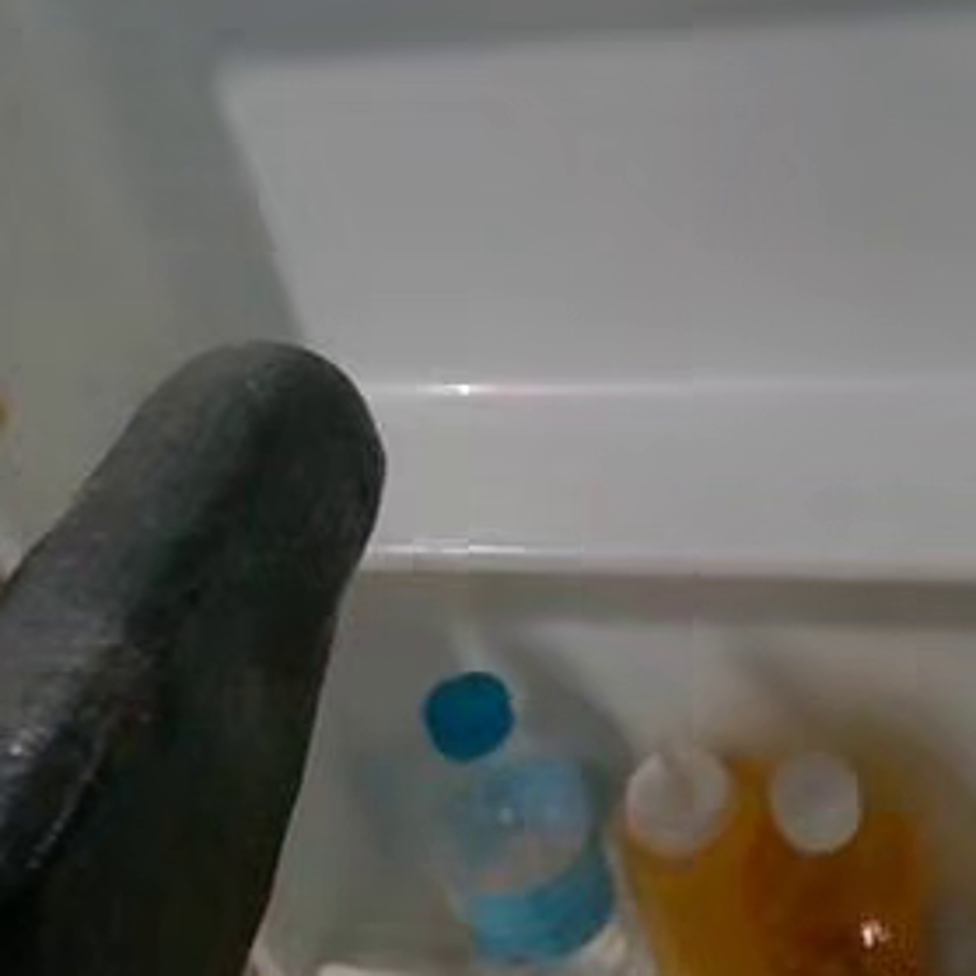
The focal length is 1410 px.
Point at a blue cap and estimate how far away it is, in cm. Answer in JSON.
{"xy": [470, 708], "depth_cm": 45.8}
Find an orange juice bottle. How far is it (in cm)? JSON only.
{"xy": [844, 865], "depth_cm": 45.6}
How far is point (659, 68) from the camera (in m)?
0.30
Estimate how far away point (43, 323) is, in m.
0.35
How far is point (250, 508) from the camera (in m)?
0.08
